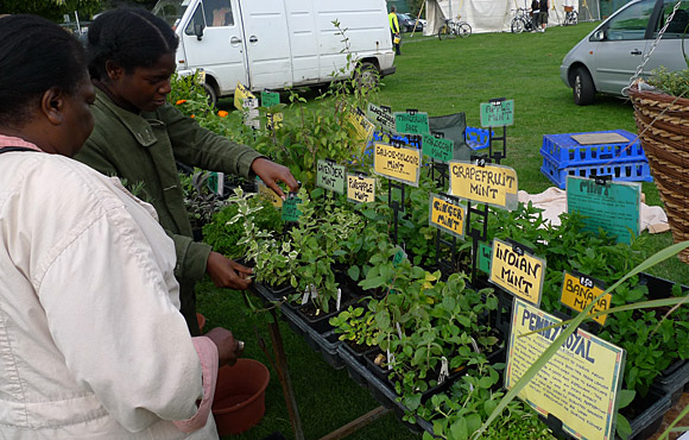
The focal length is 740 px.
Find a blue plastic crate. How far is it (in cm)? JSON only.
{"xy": [598, 170], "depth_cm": 432.4}
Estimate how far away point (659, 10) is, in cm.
574.4
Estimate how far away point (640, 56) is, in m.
5.928
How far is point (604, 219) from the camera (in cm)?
188.5
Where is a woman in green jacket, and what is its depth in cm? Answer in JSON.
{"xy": [162, 139], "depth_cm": 220.2}
